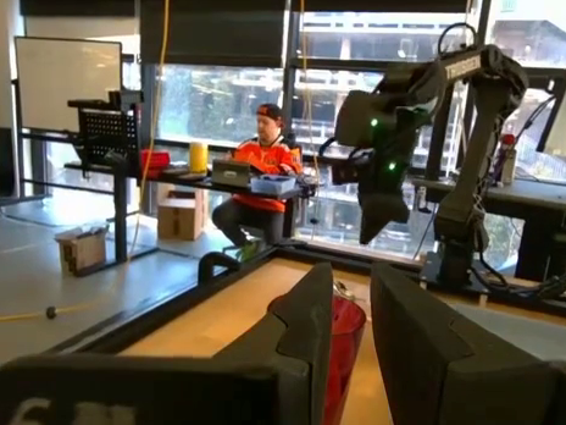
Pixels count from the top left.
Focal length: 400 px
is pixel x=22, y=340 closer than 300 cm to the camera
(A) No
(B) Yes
(B) Yes
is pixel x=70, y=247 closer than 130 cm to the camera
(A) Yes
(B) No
(B) No
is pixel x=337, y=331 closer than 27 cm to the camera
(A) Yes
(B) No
(B) No
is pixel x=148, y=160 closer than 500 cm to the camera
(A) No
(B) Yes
(B) Yes
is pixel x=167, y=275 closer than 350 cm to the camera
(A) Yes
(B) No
(A) Yes
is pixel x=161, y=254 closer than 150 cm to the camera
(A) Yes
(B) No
(B) No
